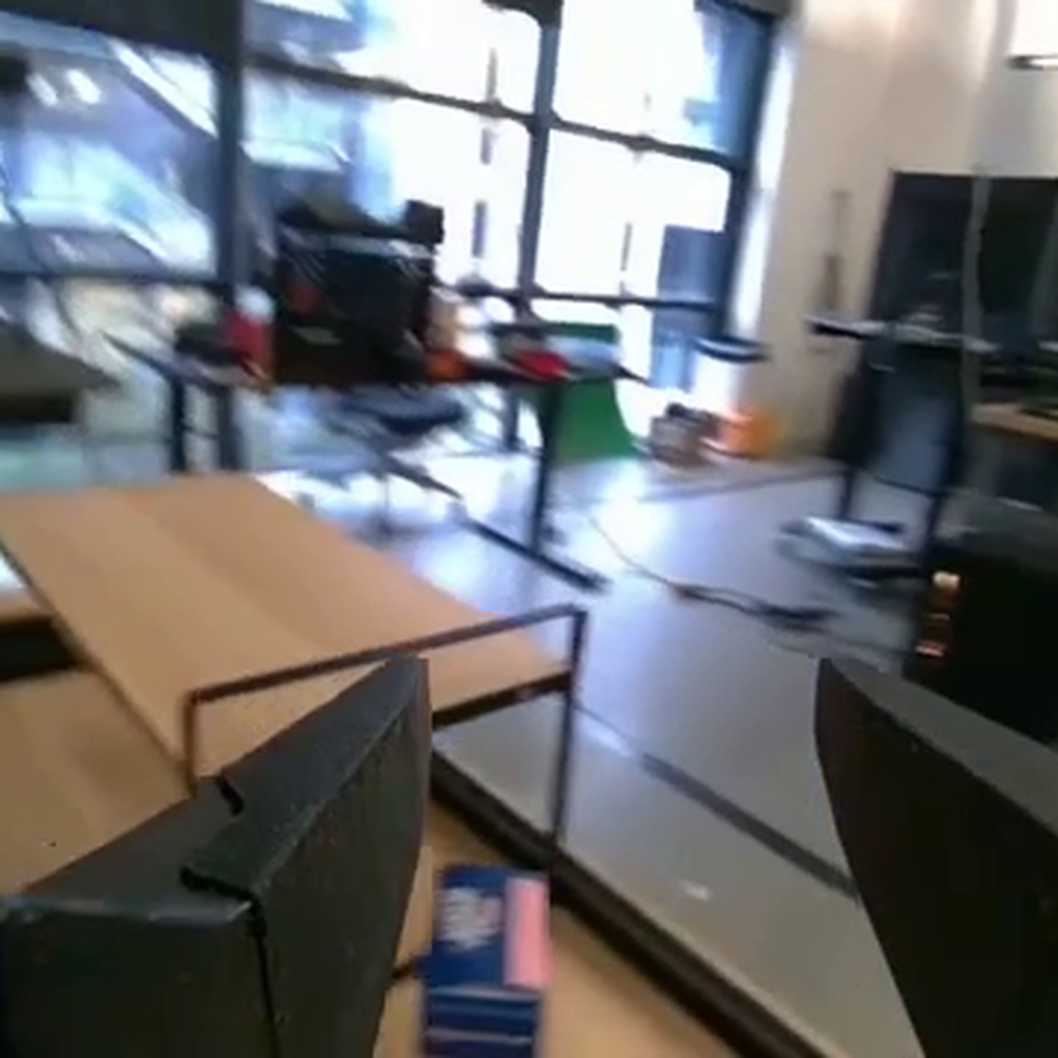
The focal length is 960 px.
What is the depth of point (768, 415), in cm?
557.8
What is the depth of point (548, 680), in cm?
47.7
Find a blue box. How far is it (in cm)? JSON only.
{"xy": [489, 956], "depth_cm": 32.1}
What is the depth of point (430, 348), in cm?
263.9
